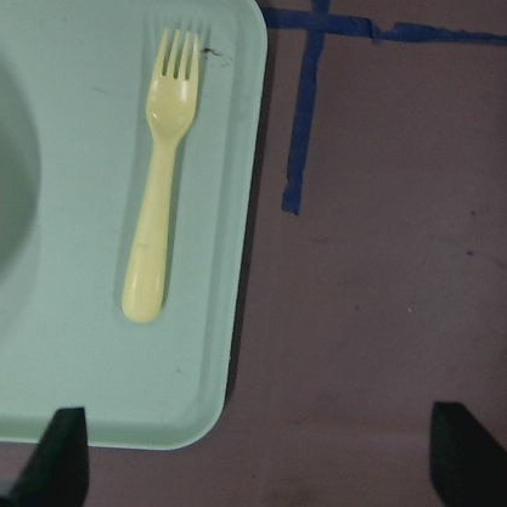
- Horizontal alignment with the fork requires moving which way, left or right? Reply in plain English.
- Hmm, left.
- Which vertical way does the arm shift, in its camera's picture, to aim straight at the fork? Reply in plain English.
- I'd say up.
